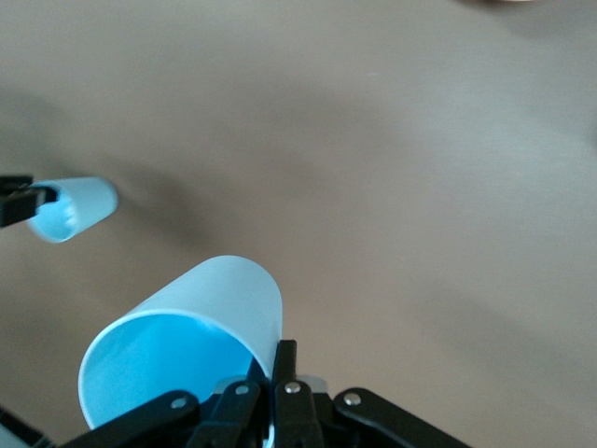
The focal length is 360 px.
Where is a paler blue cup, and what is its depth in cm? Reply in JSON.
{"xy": [196, 335], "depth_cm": 19.1}
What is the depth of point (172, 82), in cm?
43.8
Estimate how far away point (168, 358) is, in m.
0.169
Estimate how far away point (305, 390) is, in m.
0.115
